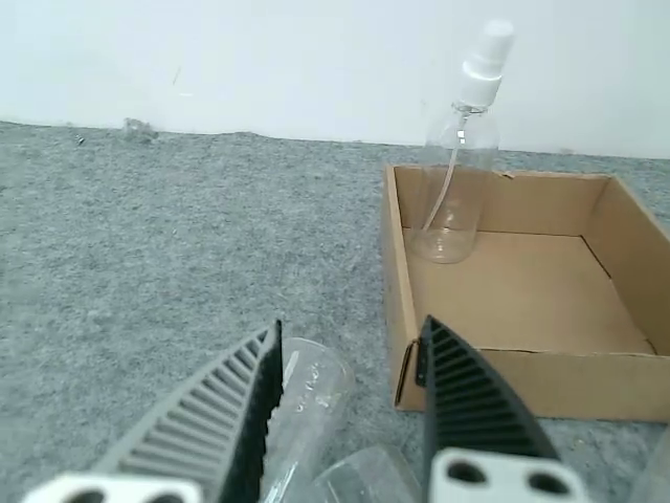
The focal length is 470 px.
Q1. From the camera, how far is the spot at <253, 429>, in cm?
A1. 9.5 centimetres

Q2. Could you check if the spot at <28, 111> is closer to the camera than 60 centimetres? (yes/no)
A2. yes

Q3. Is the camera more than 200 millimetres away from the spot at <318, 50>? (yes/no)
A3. yes

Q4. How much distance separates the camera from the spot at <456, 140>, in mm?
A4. 277 millimetres

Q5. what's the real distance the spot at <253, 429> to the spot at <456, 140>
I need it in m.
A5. 0.227 metres

